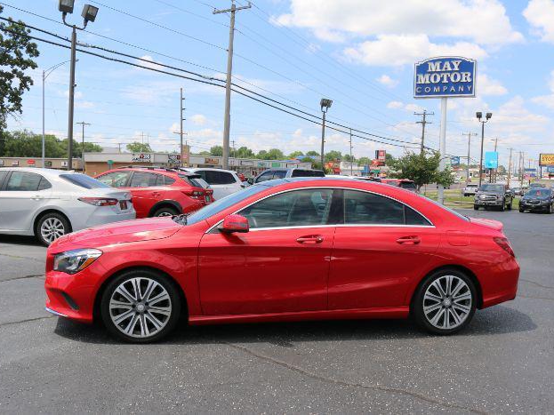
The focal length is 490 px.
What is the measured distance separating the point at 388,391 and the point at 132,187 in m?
9.65

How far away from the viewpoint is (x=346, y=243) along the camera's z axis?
4.39 m

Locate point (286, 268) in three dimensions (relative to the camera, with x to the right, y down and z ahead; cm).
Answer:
(9, 54, 430)

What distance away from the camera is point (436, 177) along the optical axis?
1491 inches

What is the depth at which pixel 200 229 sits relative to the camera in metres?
4.31

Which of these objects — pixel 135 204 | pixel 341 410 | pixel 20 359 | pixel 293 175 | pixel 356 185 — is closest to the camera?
pixel 341 410

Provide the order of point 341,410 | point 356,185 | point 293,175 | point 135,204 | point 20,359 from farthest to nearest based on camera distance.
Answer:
1. point 293,175
2. point 135,204
3. point 356,185
4. point 20,359
5. point 341,410

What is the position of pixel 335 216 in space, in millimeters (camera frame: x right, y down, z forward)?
(548, 83, 4523)

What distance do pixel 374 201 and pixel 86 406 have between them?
9.71 ft

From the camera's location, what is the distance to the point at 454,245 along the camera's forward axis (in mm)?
4603

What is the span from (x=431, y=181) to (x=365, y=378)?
37495 millimetres

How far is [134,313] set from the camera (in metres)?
4.24

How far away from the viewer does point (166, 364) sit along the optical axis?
12.6 feet

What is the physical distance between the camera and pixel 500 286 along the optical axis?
15.6 feet

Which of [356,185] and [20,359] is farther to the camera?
[356,185]

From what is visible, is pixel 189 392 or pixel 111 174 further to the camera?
pixel 111 174

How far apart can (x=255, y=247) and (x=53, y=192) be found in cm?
632

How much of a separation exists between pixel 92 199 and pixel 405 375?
22.9ft

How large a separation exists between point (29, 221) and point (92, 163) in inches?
2804

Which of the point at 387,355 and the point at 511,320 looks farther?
the point at 511,320

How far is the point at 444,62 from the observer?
34.7 metres

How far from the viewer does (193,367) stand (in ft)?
12.5

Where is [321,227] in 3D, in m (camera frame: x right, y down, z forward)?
(0.41, 0.18, 4.45)
